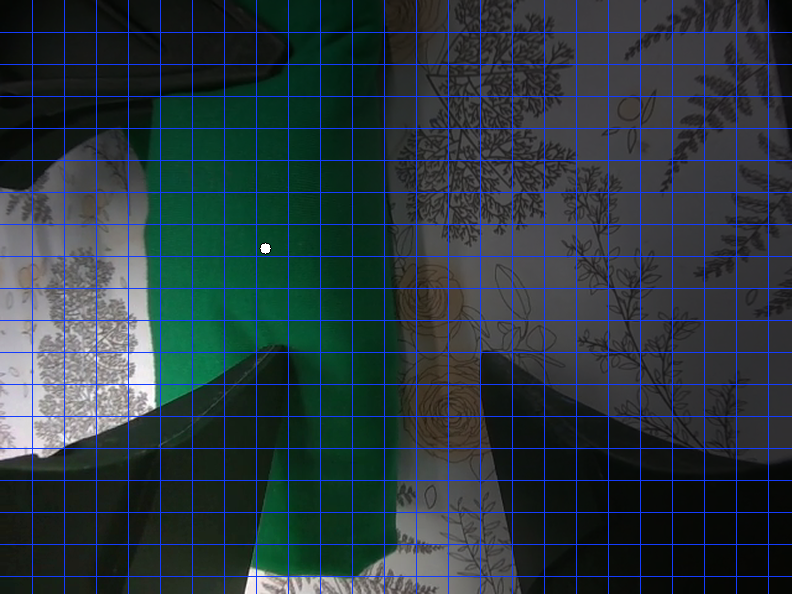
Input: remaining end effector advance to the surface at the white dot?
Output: 2.3 centimeters
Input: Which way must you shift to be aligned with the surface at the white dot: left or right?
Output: left
